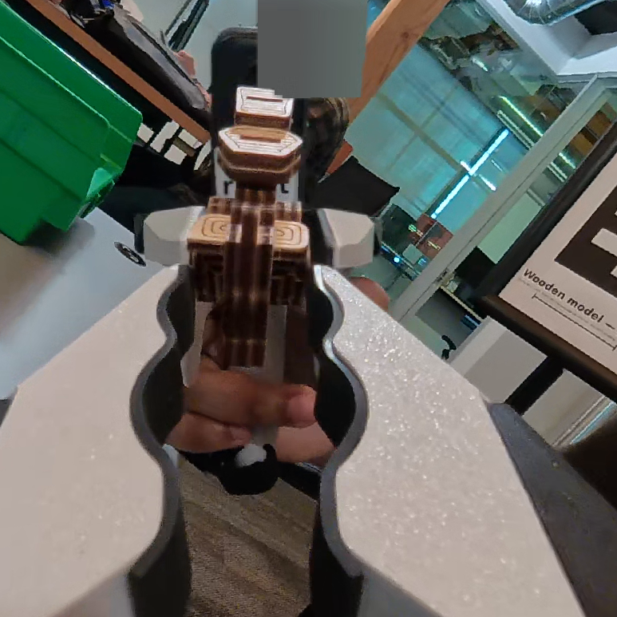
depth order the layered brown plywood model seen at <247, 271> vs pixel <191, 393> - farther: pixel <191, 393>
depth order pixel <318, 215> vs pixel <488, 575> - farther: pixel <318, 215>
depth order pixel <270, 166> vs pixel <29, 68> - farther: pixel <29, 68>
